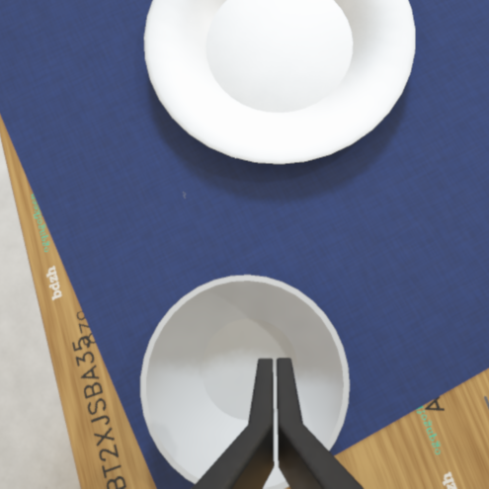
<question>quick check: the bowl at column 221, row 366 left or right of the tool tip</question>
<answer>Left</answer>
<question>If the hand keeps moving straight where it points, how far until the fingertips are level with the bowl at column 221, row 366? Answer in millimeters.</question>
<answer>~88 millimeters</answer>
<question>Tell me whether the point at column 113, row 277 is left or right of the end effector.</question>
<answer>Left</answer>
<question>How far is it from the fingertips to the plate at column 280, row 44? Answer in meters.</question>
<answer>~0.227 meters</answer>
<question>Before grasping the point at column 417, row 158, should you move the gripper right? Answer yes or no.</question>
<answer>Yes</answer>
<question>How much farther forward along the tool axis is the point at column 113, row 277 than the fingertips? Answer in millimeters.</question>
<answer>~119 millimeters</answer>
